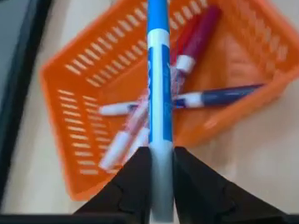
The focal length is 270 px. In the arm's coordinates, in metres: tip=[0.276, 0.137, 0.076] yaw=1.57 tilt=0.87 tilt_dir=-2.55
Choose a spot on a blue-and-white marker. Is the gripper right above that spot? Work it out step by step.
Blue-and-white marker: at (157, 71)
Where the gripper would land: (226, 179)
Gap right in the picture ≈ 0.003 m
Gap up in the picture ≈ 0.037 m
Picture right, in the arm's axes = (cos(yaw), sin(yaw)) = (cos(1.57), sin(1.57)) = (0.001, 1.000)
Picture up, in the arm's axes = (-sin(yaw), cos(yaw)) = (-1.000, 0.001)
Move = gap right × picture right + gap up × picture up = 0.003 × (0.001, 1.000) + 0.037 × (-1.000, 0.001) = (-0.037, 0.003) m
Goal = tip + move = (0.276, 0.137) + (-0.037, 0.003) = (0.239, 0.140) m
Length of the move = √((-0.037)² + 0.003²) = 0.037 m
Lined up (within 0.02 m)? 0.037 ≥ 0.02, so no
